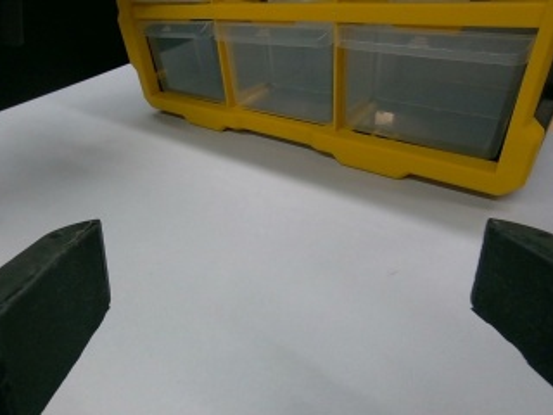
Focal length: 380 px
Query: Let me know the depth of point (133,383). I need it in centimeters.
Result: About 17.5 cm.
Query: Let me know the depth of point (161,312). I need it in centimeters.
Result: About 20.8 cm.
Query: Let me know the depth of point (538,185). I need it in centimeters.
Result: About 27.0 cm.
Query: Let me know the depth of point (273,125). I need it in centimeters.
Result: About 34.7 cm.
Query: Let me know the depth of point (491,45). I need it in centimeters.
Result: About 21.3 cm.
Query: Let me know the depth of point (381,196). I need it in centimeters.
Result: About 27.7 cm.
